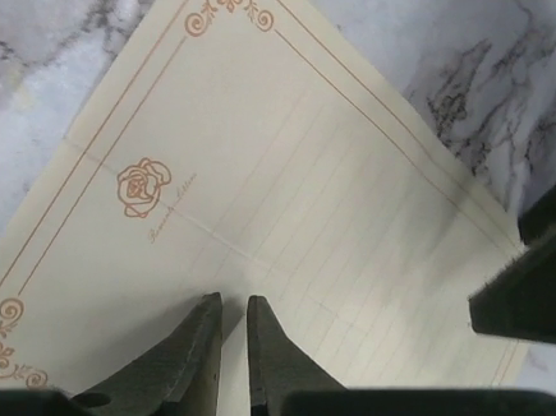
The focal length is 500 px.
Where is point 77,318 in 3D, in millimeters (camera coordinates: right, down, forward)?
(-55, 30, 132)

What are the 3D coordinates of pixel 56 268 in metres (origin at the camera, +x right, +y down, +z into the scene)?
(-0.059, 0.016, 0.129)

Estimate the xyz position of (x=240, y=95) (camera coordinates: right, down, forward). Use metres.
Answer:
(-0.011, -0.033, 0.151)

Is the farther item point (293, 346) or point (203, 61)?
point (203, 61)

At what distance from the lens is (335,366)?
17.8cm

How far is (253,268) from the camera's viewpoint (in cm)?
15.8

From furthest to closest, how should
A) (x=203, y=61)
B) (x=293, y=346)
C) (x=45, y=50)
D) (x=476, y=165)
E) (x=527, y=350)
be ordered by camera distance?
(x=527, y=350) > (x=476, y=165) > (x=203, y=61) > (x=45, y=50) > (x=293, y=346)

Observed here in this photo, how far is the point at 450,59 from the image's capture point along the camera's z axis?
192mm

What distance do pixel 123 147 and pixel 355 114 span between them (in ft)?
0.259

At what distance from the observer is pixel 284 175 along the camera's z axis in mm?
161

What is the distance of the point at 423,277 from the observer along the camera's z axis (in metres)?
0.195

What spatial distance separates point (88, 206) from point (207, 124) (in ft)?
0.135

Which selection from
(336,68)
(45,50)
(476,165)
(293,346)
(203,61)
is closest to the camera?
(293,346)

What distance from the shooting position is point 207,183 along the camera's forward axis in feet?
0.486

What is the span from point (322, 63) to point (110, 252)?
8.9cm

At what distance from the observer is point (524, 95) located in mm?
214

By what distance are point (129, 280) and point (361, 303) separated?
85 mm

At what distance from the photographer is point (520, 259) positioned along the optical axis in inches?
5.77

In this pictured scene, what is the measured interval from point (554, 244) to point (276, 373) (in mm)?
93

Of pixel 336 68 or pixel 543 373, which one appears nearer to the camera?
pixel 336 68

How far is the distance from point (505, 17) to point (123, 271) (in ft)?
0.572

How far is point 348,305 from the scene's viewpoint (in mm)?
178
